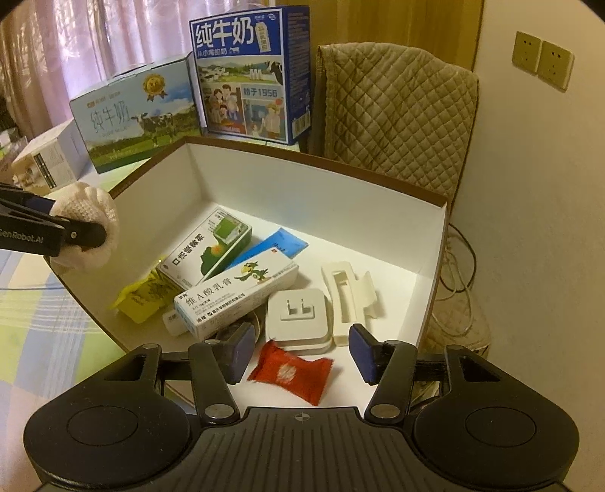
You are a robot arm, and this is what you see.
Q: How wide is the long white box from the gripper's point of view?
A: 1.8in.
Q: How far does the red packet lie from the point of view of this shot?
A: 9.2in.
